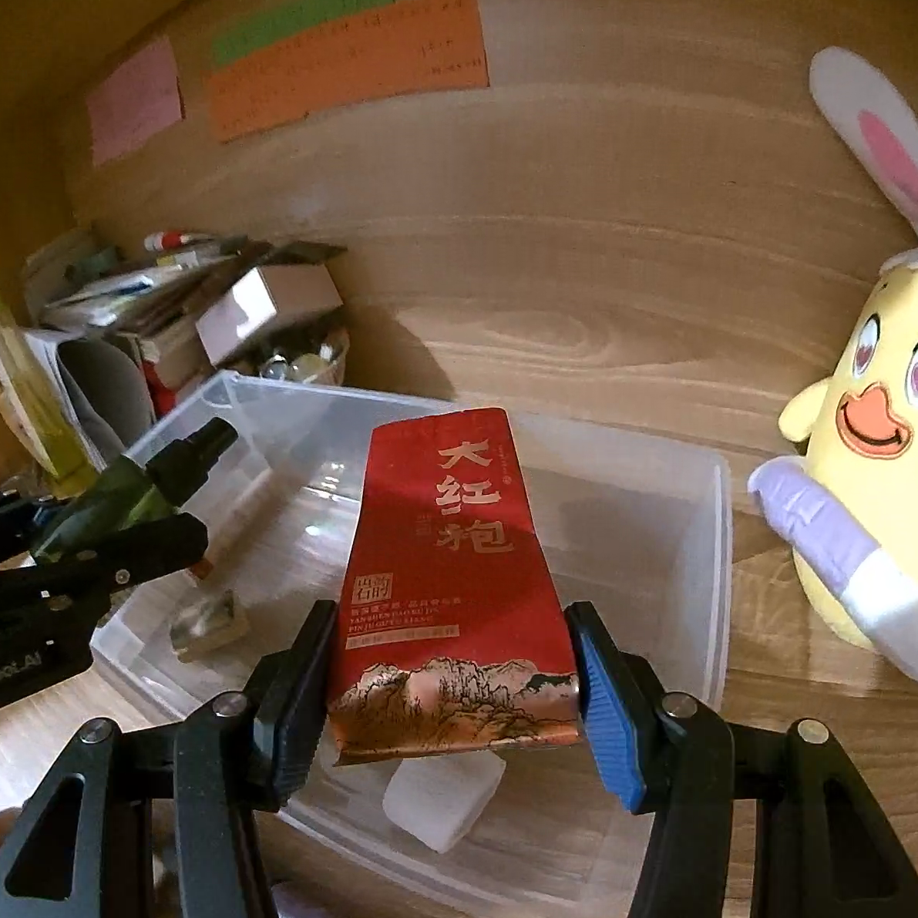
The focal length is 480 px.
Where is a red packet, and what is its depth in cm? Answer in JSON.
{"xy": [452, 657], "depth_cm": 9.8}
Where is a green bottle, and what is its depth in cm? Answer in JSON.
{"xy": [131, 493], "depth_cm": 14.0}
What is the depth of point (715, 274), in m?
0.210
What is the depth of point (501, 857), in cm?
13.2
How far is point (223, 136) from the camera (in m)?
0.245
